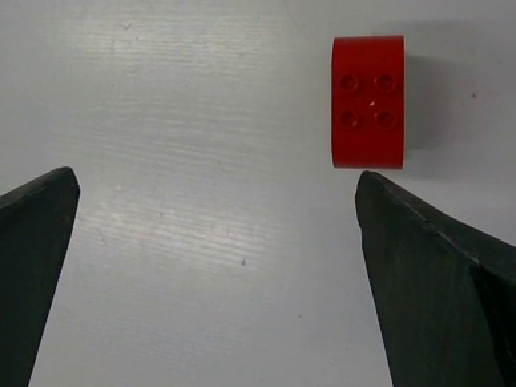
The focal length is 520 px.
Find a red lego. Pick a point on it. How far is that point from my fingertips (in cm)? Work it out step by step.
Where the fingertips would meet: pixel (214, 183), depth ≈ 14.9 cm
Red lego: pixel (369, 64), depth ≈ 23.2 cm
Forward = object depth − fingertip depth = 23.2 − 14.9 = 8.3 cm
Right of the fingertips ≈ 6.6 cm
Down from the fingertips ≈ -4.2 cm
Straight-line distance = √(forward² + right² + down²) = √(8.3² + 6.6² + (-4.2)²) = 11.4 cm
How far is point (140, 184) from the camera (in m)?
0.337
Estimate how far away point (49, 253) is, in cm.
13.2
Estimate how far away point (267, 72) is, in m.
0.313
